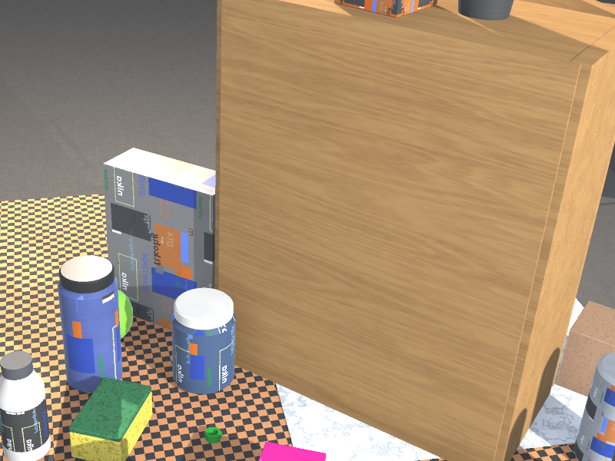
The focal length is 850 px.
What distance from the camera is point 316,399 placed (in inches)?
38.51

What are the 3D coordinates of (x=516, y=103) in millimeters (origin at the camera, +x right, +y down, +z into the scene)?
(175, -107, 714)

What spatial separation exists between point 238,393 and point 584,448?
0.384 m

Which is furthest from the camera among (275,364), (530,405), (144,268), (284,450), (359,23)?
(144,268)

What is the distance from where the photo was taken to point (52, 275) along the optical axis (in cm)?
118.3

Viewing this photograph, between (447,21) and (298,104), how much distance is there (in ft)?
0.534

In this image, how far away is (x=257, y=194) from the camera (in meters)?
0.905

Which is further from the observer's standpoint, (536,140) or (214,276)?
(214,276)

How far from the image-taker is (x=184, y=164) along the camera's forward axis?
3.387 ft

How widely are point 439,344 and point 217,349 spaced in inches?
9.91

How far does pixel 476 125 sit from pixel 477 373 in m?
0.254

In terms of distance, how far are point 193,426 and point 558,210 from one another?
1.501ft

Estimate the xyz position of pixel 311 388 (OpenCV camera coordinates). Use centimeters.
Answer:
(0.5, 18.1, 97.5)

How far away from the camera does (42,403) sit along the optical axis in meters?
0.855

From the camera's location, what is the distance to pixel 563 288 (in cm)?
87.6

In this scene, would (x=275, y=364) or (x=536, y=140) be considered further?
(x=275, y=364)

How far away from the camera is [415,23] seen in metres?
0.755

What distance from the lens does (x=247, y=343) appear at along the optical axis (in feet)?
3.290

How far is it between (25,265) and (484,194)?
71.3 cm

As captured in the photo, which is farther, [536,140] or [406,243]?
[406,243]

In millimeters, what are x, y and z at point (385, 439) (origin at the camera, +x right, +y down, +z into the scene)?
(85, 228, 931)

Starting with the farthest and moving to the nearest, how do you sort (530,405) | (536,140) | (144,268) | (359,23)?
1. (144,268)
2. (530,405)
3. (359,23)
4. (536,140)

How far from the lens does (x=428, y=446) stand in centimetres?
91.3
